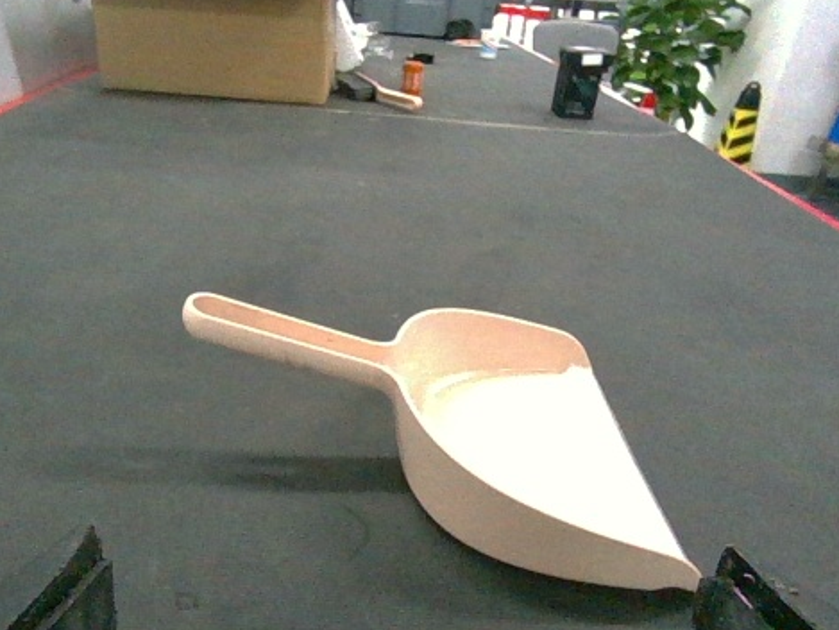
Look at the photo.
The distance of the handle @ (219, 319) from the beige scoop @ (516, 459) is about 20 cm.
The actual length of the handle @ (219, 319) is close to 12 cm.
The camera depth at the beige scoop is 45 cm.
